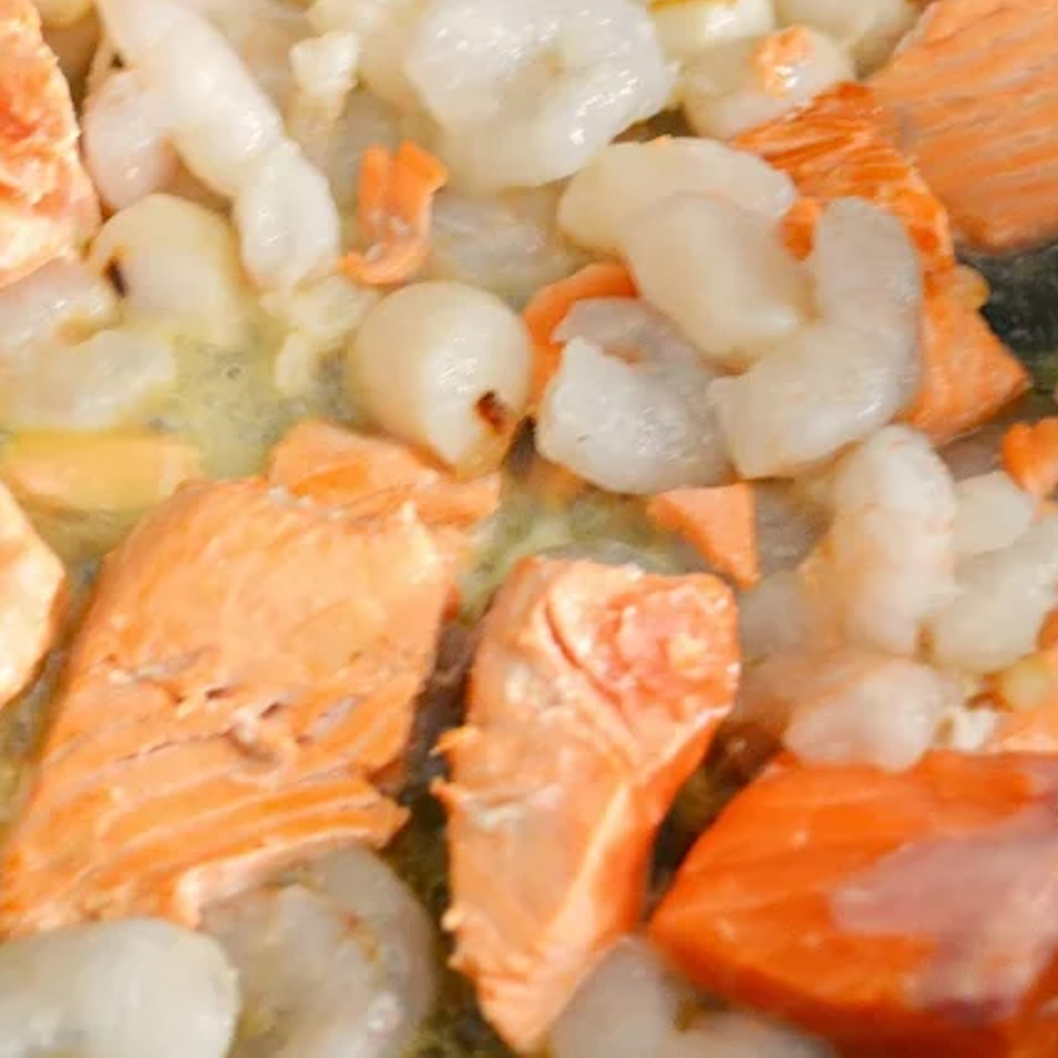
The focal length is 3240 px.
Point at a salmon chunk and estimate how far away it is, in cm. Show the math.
Position in the image: (227, 709)
Endpoints: (13, 937), (401, 510)
Size in the image = √((401 − 13)² + (937 − 510)²) = 577 px
True size ≈ 6.0 cm
Distance from the camera = focal length × true size ÷ size in the image = 3240 × 6.0 ÷ 577 = 33.7 cm
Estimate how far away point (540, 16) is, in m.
0.382
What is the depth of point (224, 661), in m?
0.342
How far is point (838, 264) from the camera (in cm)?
36.2
